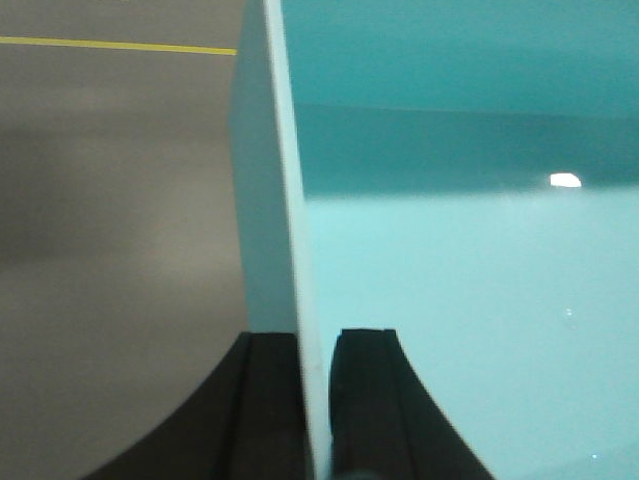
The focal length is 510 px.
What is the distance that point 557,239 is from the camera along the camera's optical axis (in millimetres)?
257

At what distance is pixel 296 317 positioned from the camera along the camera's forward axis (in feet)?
0.344

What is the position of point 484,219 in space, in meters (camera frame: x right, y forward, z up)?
(0.079, 0.248, 0.010)

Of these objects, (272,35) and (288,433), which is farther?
(272,35)

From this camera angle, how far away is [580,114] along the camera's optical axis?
0.926 feet

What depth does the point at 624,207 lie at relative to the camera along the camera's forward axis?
0.943 feet

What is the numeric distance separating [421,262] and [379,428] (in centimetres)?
15.2

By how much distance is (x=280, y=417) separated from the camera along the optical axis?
8.4 cm

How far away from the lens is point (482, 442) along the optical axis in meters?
0.194

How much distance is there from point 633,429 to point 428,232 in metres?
0.131

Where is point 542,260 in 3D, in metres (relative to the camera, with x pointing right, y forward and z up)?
(0.105, 0.248, -0.009)

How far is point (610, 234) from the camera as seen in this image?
0.908 ft

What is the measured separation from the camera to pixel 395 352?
0.328ft

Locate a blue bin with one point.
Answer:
(485, 302)

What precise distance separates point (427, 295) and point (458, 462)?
0.491ft

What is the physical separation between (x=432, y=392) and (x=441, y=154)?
109 mm

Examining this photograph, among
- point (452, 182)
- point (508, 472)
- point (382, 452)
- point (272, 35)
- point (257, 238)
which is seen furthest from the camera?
point (452, 182)

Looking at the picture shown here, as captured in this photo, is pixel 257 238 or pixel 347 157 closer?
pixel 257 238
